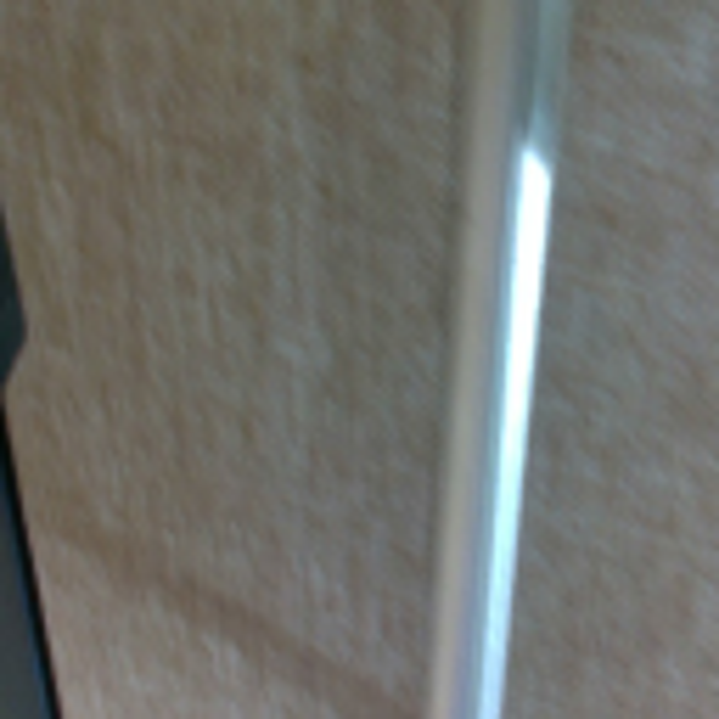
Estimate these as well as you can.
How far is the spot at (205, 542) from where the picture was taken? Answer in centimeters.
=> About 15 centimeters from the camera.
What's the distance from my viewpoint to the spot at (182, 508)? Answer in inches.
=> About 6 inches from the camera.
